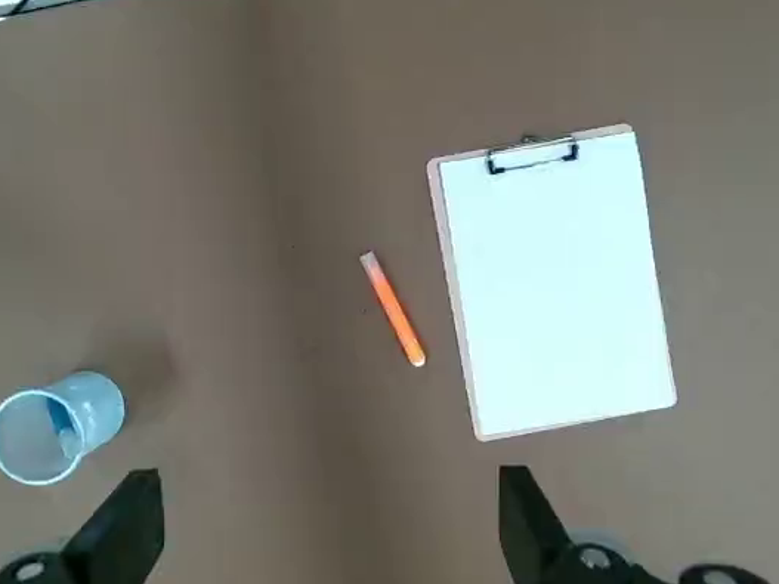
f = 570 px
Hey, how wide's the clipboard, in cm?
21.9 centimetres
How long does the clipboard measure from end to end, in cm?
30.9 centimetres
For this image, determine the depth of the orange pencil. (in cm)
61.1 centimetres
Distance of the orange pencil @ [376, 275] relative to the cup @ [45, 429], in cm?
37.2 centimetres
